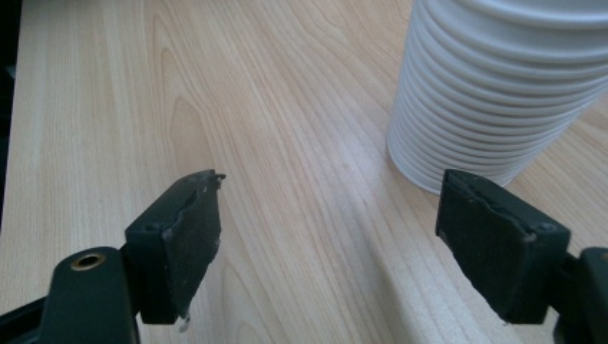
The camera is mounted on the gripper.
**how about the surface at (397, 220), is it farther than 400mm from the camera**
no

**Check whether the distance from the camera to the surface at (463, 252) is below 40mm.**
no

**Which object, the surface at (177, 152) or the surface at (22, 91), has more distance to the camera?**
surface at (22, 91)

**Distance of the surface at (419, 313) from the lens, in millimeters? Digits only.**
141

